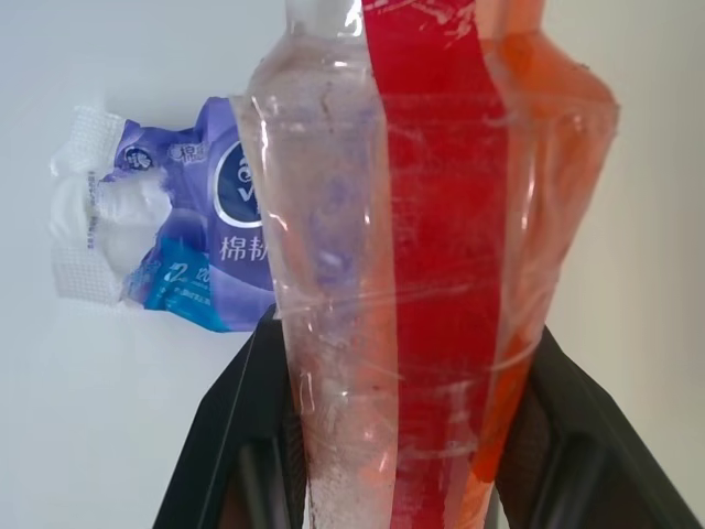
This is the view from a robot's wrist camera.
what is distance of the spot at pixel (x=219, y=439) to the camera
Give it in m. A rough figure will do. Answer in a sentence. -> The spot at pixel (x=219, y=439) lies at roughly 0.06 m from the camera.
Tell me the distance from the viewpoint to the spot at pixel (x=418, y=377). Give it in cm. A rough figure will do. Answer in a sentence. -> The estimated depth of the spot at pixel (x=418, y=377) from the camera is 6 cm.
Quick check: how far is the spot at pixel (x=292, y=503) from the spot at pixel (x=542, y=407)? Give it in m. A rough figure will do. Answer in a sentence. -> The segment joining the spot at pixel (x=292, y=503) and the spot at pixel (x=542, y=407) has a length of 0.04 m.
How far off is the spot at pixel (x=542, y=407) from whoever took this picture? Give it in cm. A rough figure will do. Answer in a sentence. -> Measured from the camera, the spot at pixel (x=542, y=407) is 6 cm away.
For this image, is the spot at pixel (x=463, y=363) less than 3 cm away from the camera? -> no
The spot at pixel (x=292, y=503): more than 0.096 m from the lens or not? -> no
